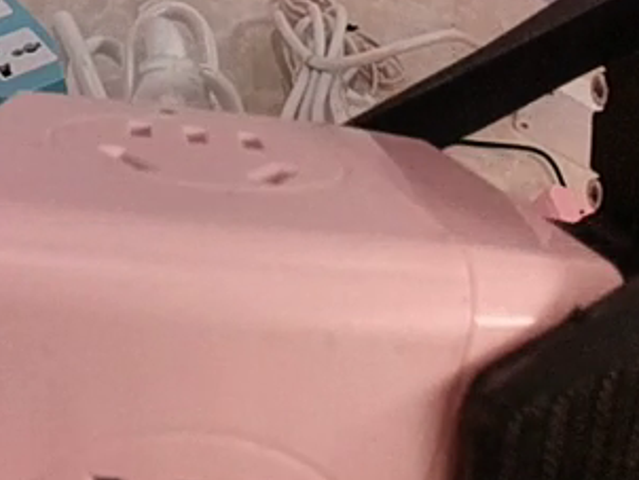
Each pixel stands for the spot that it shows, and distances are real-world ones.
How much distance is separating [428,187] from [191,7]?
45.2 centimetres

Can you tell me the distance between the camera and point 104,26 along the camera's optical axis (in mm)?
451

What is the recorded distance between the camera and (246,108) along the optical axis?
1.491ft

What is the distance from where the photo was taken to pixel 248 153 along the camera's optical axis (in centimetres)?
7.1

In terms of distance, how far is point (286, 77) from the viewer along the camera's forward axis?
18.94 inches

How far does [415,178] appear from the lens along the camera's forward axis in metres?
0.072

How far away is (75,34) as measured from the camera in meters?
0.387

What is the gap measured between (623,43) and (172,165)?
89mm

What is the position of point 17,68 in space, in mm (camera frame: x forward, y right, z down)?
(360, -156, -88)

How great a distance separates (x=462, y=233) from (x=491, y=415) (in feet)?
0.046

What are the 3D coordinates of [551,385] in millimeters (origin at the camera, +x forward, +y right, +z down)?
(50, 16, 10)

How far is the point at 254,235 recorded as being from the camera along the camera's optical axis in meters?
0.051

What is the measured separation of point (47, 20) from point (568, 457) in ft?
1.497

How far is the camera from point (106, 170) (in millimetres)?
59

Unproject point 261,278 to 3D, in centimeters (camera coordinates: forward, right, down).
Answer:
(5.0, -0.4, 0.3)

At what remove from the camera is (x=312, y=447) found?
5.3cm

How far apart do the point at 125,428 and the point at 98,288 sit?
0.011 m
